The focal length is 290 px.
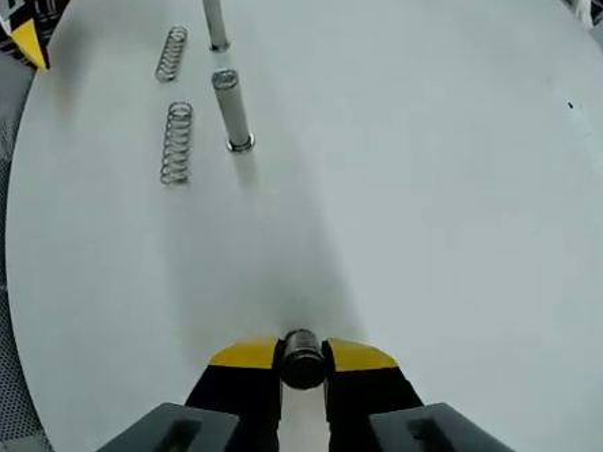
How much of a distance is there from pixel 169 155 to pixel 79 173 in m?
0.07

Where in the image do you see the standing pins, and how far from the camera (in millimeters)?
(213, 15), 154 millimeters

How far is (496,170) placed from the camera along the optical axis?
18.2 centimetres

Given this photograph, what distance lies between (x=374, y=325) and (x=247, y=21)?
26.3cm

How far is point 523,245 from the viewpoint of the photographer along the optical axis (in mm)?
165

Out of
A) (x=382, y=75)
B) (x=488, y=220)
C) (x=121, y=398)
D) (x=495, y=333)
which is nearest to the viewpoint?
(x=121, y=398)

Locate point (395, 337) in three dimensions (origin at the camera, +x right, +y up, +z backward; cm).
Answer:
(5.1, -5.9, -14.0)

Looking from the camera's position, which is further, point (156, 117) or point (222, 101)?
point (156, 117)

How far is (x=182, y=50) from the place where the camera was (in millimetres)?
193

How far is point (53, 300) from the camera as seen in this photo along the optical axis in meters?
0.13

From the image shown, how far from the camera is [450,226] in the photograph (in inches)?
6.42

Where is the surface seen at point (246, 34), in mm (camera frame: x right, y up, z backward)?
(-45, 164, -203)

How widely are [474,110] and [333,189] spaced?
157 millimetres

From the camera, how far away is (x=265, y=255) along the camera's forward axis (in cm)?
14.8

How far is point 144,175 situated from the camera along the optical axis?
0.16 meters

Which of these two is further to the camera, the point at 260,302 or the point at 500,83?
the point at 500,83

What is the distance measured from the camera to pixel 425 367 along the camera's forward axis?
0.443ft

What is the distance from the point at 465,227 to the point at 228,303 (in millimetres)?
149
